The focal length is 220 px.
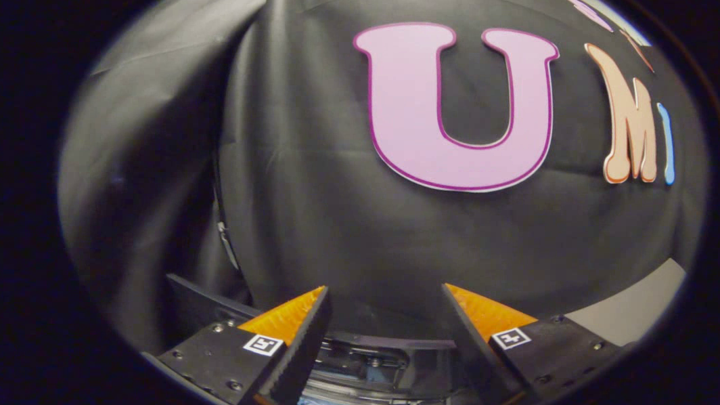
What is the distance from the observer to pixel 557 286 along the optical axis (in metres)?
0.26

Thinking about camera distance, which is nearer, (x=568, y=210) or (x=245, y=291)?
(x=568, y=210)

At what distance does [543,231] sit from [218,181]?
0.53 meters

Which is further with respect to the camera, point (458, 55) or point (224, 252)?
point (224, 252)

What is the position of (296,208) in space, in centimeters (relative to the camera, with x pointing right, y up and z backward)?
(-10.2, -1.2, -34.1)

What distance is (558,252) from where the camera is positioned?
0.25m

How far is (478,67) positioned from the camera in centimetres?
21.4

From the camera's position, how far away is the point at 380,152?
0.30m

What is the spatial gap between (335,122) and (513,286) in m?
0.42

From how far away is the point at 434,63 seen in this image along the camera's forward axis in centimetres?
22.9

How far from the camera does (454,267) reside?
309 millimetres

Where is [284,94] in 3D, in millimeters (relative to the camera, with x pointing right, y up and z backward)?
(-121, 185, -288)

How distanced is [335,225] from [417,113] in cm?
22.3

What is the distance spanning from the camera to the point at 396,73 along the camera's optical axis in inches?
9.87

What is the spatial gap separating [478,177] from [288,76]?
0.33 metres

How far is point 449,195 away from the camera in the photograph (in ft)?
0.94

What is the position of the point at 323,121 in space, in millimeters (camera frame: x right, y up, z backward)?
(-57, 135, -304)

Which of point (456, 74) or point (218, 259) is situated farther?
point (218, 259)

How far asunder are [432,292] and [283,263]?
259mm

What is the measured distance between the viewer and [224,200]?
321 millimetres

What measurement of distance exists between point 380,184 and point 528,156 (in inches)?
8.57
